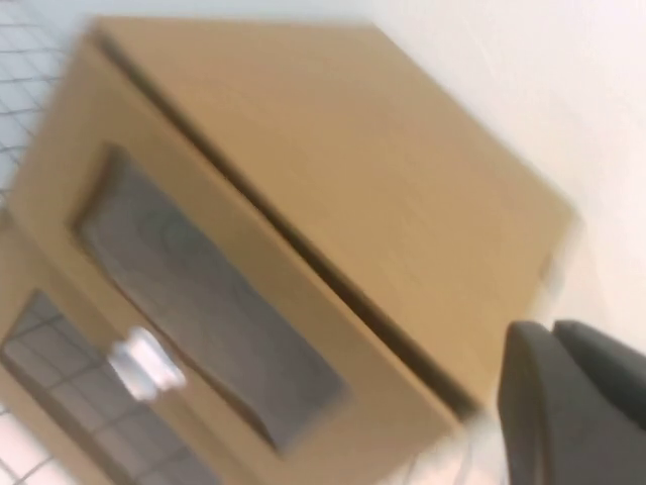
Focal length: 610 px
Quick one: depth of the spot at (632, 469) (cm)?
Roughly 6.8 cm.
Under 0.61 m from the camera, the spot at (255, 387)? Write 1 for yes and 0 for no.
1
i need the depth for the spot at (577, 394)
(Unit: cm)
Around 8.6 cm.
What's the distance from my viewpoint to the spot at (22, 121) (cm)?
It's 67.1 cm away.
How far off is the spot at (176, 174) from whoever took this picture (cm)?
I'd say 29.5 cm.
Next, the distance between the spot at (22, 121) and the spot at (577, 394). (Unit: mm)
It's about 702 mm.
